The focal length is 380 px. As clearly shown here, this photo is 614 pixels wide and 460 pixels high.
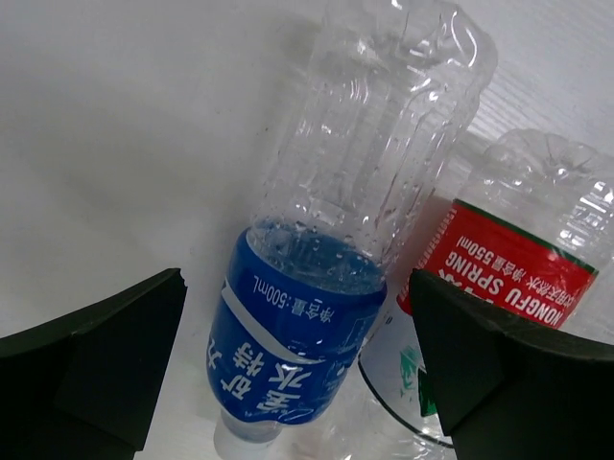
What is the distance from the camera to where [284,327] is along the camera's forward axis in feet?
0.43

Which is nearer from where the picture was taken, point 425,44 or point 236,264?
point 236,264

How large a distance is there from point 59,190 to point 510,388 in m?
0.19

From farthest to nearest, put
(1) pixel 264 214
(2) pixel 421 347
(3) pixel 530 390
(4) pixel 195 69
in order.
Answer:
(1) pixel 264 214
(4) pixel 195 69
(2) pixel 421 347
(3) pixel 530 390

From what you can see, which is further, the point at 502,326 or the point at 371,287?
the point at 371,287

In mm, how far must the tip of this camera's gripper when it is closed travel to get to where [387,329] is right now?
50

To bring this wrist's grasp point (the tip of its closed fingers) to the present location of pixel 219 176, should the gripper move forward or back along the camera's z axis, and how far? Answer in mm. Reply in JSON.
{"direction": "forward", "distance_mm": 25}

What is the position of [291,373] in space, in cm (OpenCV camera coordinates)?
(-0.7, 5.1, 13.7)

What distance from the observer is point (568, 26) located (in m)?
0.17

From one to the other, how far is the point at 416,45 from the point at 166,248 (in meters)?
0.15

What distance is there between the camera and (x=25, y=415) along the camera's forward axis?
6.9 cm

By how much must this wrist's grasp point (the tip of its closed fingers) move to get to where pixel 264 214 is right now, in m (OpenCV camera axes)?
(-0.016, -0.026, 0.031)

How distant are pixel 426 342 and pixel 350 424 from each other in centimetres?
11.8

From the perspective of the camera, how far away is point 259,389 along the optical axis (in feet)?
0.46

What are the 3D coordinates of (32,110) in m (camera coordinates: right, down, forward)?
(-0.119, -0.054, 0.159)

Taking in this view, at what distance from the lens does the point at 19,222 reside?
17.2 cm

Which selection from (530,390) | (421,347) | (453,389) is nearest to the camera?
(530,390)

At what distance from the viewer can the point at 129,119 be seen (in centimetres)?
16.4

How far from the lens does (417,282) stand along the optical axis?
140 mm

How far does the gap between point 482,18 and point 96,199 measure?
0.630 ft

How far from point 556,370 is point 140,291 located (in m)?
0.11

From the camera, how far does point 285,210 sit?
0.18 metres

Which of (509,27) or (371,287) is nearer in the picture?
(371,287)

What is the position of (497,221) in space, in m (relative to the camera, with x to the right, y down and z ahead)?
(0.067, -0.005, 0.133)

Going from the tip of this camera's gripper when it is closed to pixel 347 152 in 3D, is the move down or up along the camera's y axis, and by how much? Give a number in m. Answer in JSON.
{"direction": "up", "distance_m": 0.055}

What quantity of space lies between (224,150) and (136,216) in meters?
0.05

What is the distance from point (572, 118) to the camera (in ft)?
0.59
